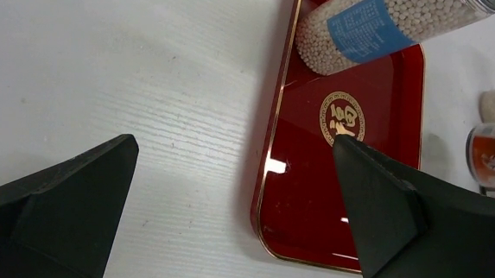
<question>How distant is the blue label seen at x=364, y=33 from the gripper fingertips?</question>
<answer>0.134 metres</answer>
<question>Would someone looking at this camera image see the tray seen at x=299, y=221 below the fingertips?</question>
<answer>yes</answer>
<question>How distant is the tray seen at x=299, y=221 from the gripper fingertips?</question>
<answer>0.140 metres</answer>
